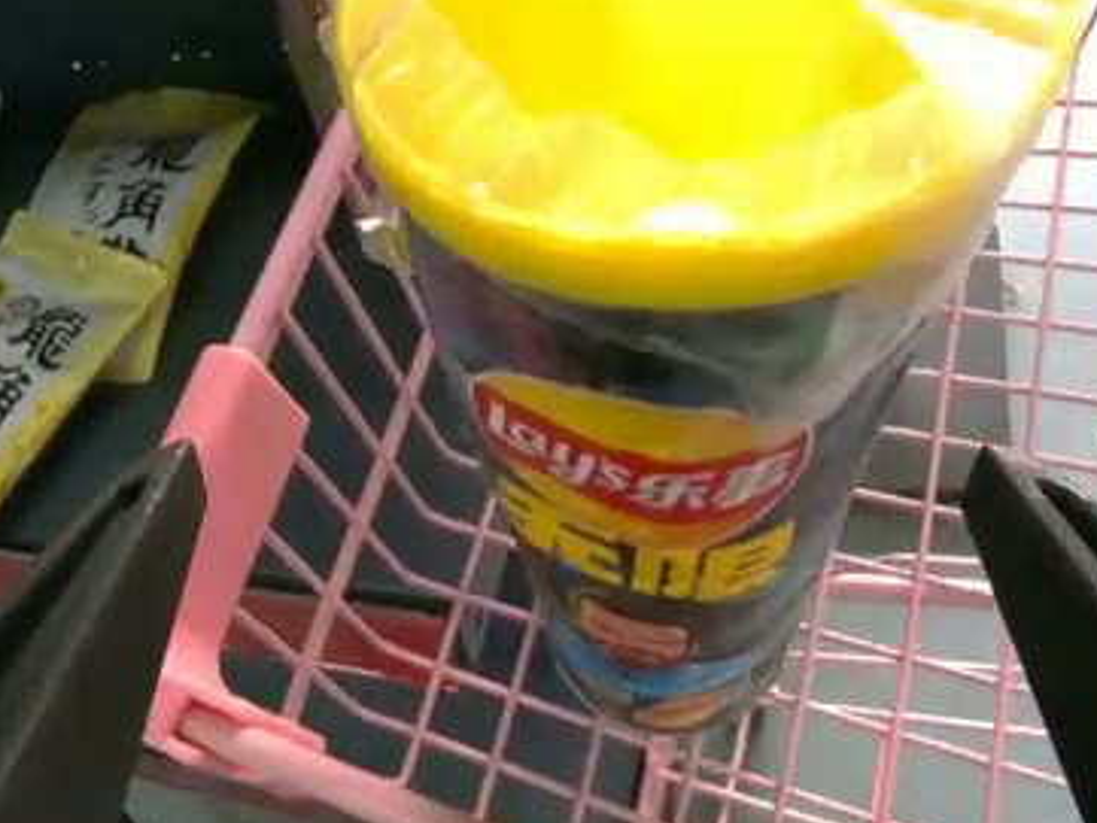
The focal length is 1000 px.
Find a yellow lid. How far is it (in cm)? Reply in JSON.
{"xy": [685, 135], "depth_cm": 8.2}
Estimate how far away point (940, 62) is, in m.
0.079
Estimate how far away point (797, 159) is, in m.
0.079
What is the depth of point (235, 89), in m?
0.563
